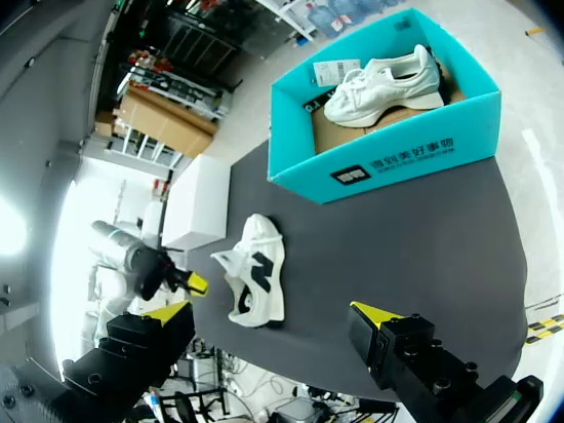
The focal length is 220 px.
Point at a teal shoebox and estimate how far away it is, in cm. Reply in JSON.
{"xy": [433, 132], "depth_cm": 20.4}
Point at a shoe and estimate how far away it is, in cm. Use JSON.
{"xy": [253, 264], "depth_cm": 49.1}
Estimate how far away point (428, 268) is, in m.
0.282
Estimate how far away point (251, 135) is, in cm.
234.3
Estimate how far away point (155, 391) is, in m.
1.449
